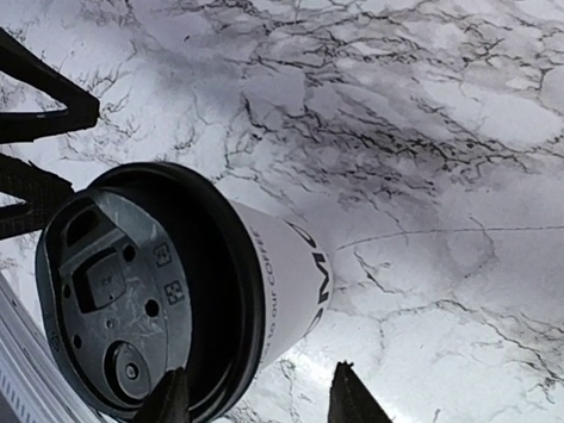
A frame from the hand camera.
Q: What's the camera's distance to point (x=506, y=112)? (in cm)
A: about 17.8 cm
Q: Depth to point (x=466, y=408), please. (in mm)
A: about 174 mm
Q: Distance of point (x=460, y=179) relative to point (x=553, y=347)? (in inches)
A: about 3.7 in
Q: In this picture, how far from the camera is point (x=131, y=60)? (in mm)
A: about 290 mm
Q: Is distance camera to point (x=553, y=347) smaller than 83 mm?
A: no
